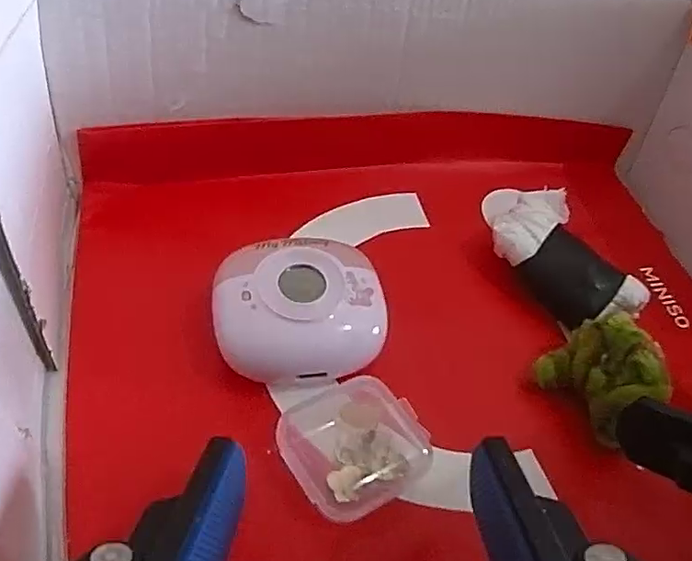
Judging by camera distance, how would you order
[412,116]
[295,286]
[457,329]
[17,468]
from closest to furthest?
[17,468]
[295,286]
[457,329]
[412,116]

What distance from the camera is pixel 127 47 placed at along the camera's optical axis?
17.5 centimetres

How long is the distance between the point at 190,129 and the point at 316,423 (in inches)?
4.84

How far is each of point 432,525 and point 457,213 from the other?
134 millimetres

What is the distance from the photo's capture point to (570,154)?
0.260 meters

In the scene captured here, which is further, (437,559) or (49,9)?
(49,9)

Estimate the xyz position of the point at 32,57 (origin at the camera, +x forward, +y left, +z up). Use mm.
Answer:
(151, 101, 73)

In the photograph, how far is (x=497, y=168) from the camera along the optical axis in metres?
0.253

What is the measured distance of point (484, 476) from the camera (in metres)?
0.105

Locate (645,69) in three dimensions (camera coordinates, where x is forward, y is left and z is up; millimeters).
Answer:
(229, -142, 103)

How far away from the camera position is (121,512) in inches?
5.11

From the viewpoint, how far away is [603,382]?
0.522 ft

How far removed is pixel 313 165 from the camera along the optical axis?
23.1cm

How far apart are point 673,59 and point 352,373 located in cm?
21.5

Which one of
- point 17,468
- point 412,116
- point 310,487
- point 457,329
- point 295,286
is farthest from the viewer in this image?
point 412,116

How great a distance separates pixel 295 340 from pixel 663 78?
22.1cm

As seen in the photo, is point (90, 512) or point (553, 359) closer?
point (90, 512)

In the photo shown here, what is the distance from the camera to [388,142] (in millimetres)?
234

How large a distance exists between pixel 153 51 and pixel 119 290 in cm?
8.5

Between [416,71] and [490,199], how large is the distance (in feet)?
0.212

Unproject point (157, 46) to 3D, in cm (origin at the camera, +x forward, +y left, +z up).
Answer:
(18.0, 6.7, 8.3)

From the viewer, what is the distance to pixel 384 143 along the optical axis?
0.233 m
